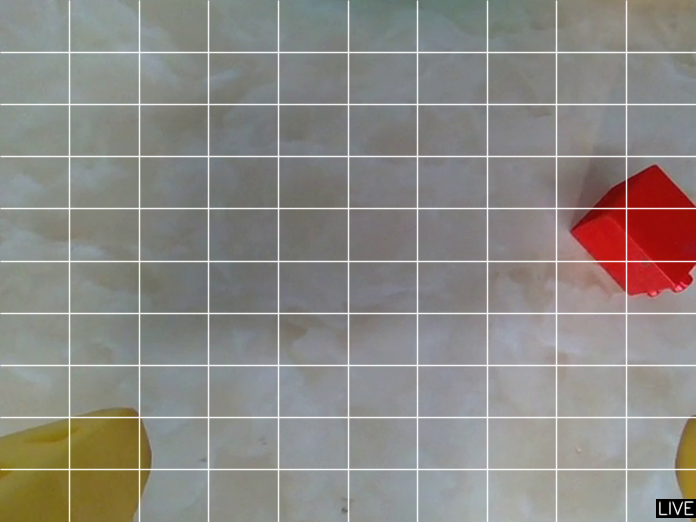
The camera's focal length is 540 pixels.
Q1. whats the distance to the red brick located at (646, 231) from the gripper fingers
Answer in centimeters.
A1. 15 cm

